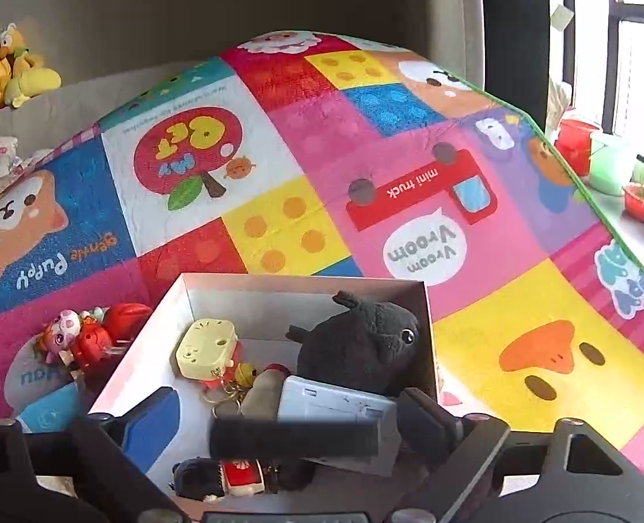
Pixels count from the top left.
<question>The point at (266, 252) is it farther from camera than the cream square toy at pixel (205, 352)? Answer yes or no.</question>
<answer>Yes</answer>
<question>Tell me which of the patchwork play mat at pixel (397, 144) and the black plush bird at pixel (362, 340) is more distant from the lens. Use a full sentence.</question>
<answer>As for the patchwork play mat at pixel (397, 144) and the black plush bird at pixel (362, 340), the farther away is the patchwork play mat.</answer>
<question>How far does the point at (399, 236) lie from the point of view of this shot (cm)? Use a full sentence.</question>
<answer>The z-distance from the camera to the point at (399, 236) is 43.3 cm.</answer>
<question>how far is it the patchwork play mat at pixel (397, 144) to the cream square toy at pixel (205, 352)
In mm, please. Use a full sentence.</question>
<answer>Taking depth into account, the patchwork play mat at pixel (397, 144) and the cream square toy at pixel (205, 352) are 300 mm apart.</answer>
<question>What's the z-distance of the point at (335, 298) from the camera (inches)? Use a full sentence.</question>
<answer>The distance from the camera to the point at (335, 298) is 11.7 in.</answer>
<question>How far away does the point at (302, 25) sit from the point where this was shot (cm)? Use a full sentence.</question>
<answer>From the viewpoint of this photo, the point at (302, 25) is 111.7 cm away.</answer>
